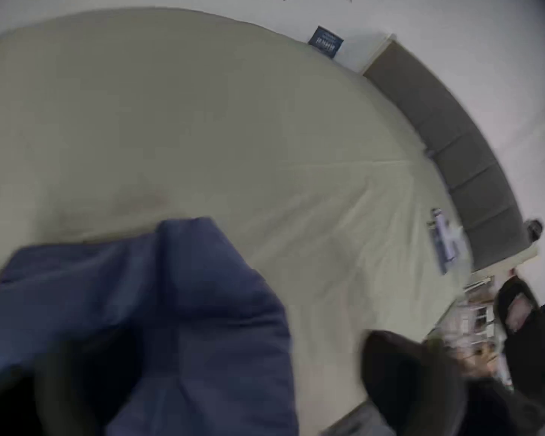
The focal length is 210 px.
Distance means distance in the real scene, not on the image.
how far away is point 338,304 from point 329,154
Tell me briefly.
Best guess: 21.8cm.
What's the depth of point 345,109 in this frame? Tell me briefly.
Roughly 47.8cm from the viewpoint.
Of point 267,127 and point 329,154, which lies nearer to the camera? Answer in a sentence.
Point 267,127 is closest.
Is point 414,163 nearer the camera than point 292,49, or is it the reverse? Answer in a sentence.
It looks like point 292,49 is nearer.
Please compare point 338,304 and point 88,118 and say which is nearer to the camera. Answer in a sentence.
Point 88,118 is nearer.
